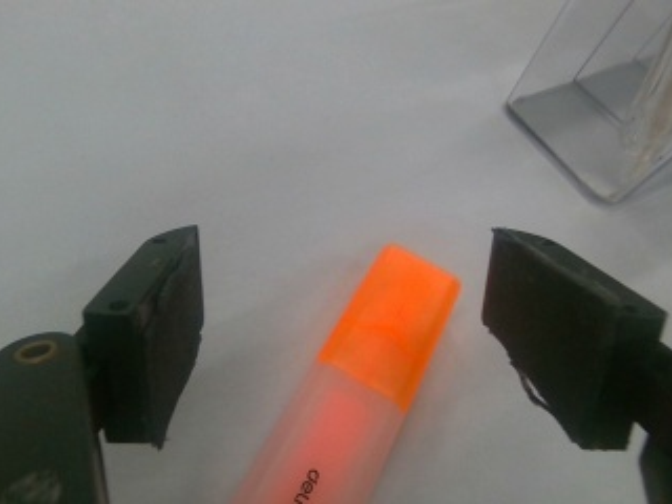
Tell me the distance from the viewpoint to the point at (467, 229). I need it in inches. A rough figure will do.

6 in

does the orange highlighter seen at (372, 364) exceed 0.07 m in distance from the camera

Yep

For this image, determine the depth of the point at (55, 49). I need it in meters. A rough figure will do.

0.17 m

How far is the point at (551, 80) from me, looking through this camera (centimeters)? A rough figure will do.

19 cm

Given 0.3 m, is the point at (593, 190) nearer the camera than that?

Yep

